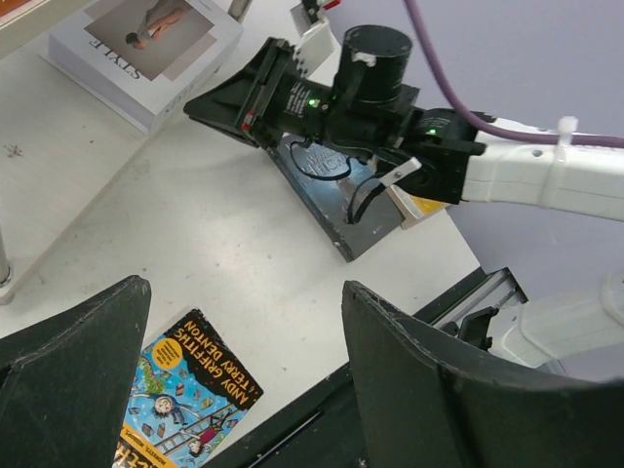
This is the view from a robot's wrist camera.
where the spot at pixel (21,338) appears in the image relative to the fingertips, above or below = below
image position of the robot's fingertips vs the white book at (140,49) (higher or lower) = lower
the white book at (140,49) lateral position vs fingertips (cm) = left by 14
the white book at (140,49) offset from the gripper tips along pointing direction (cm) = 40
